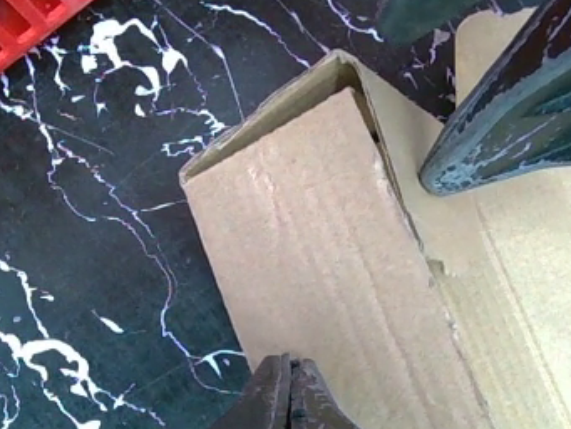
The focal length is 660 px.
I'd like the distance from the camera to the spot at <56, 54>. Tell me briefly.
Depth: 0.277 meters.
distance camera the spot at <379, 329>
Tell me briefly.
Approximately 0.144 meters.
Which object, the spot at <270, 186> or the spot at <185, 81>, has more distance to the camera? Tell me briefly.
The spot at <185, 81>, by depth.
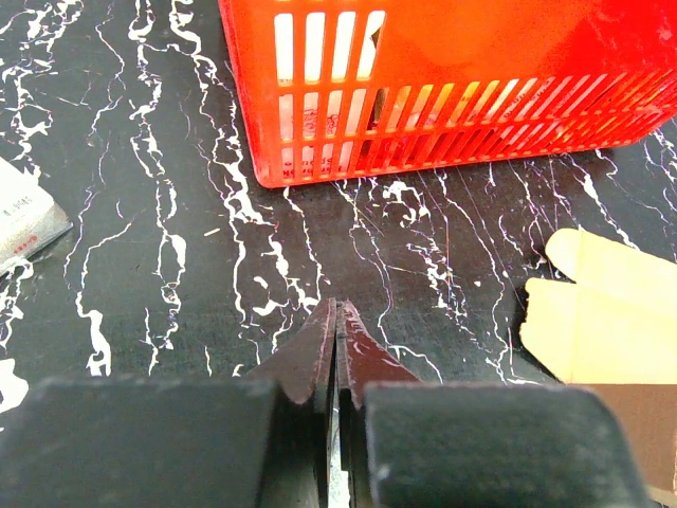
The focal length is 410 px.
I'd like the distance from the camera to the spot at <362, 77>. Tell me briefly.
Depth: 0.233 meters.
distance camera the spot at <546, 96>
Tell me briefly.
Approximately 0.292 meters.
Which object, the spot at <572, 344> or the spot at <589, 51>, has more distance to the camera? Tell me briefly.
The spot at <572, 344>, by depth.
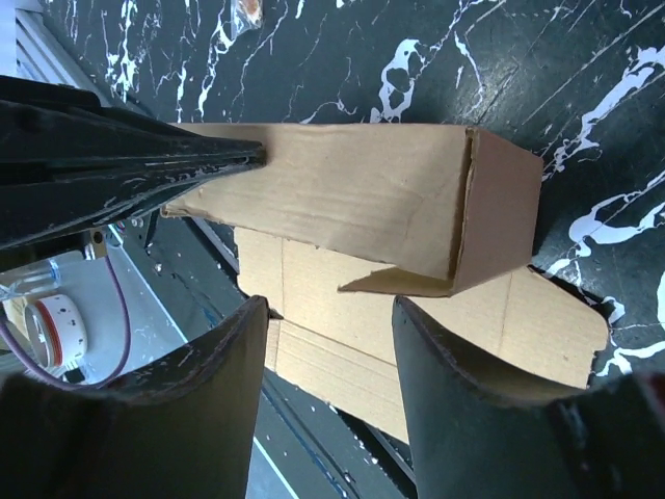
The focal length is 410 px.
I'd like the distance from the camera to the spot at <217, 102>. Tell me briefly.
Depth: 0.331 meters.
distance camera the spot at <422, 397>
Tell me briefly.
Approximately 0.101 meters.
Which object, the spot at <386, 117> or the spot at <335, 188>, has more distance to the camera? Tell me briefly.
The spot at <386, 117>, by depth.
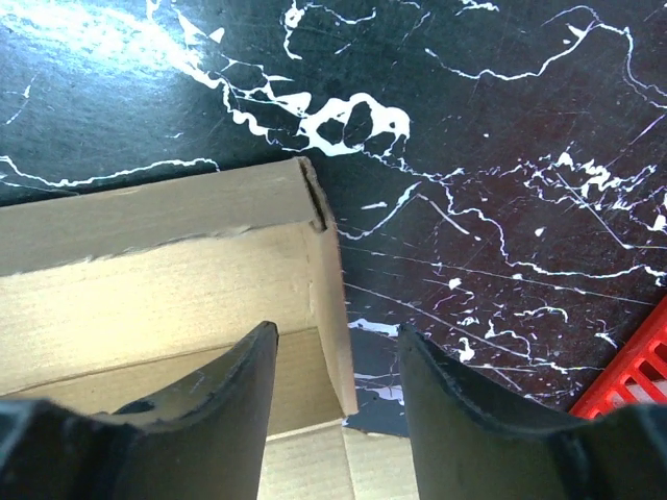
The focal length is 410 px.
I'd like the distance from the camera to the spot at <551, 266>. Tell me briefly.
Depth: 0.225 meters.
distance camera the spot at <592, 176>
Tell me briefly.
Approximately 0.197 meters.
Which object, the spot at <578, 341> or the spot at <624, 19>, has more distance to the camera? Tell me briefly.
The spot at <578, 341>, by depth.
